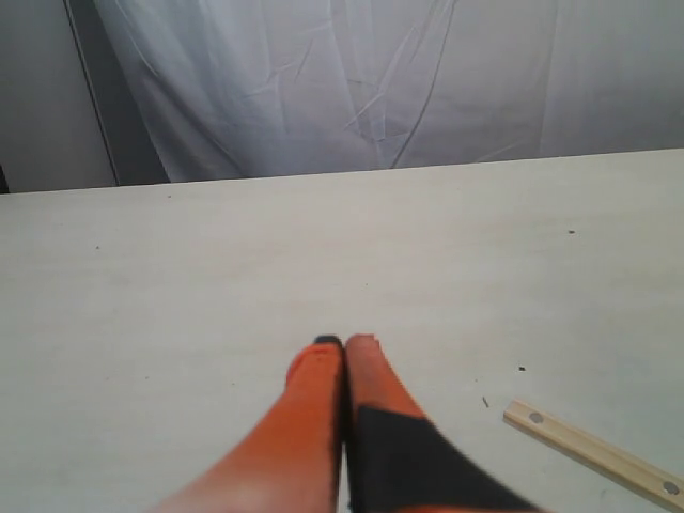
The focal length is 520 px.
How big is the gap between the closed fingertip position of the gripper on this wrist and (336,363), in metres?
0.02

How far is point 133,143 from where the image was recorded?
103.8 centimetres

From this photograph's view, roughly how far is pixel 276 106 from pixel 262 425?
803mm

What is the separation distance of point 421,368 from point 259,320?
143 mm

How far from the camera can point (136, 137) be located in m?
1.02

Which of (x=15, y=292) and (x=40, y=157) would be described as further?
(x=40, y=157)

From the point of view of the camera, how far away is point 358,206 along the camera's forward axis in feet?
2.04

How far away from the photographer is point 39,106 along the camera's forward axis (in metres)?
0.92

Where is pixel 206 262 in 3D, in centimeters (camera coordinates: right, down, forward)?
(-13.4, 3.0, 52.7)

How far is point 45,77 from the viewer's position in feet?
3.02

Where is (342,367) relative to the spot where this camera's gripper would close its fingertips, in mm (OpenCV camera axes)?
(-1, -6, -20)

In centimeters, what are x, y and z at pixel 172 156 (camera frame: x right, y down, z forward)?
(-30.2, -13.8, 95.3)

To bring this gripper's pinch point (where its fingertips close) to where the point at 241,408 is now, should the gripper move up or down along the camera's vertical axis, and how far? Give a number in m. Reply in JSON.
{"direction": "down", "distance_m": 0.087}

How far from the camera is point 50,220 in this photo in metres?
0.63

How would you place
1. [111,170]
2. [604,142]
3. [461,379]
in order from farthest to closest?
[111,170], [604,142], [461,379]

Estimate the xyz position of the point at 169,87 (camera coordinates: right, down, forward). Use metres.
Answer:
(-0.276, -0.236, 0.857)

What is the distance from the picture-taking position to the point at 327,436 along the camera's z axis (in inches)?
3.03

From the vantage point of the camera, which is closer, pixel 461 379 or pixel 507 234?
pixel 461 379

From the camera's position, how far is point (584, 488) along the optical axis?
0.30 metres

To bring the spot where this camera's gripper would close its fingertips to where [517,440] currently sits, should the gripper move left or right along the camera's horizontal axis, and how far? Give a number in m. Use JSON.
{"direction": "right", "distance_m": 0.107}

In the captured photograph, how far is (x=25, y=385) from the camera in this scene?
39.0 cm

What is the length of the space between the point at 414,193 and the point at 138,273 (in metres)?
0.33

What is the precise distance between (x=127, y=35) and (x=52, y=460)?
68.8 cm

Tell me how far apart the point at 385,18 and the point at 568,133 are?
339 mm

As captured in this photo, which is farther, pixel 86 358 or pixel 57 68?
pixel 57 68

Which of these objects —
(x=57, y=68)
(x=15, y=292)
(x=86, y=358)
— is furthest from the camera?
(x=57, y=68)

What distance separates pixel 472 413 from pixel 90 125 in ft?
3.12
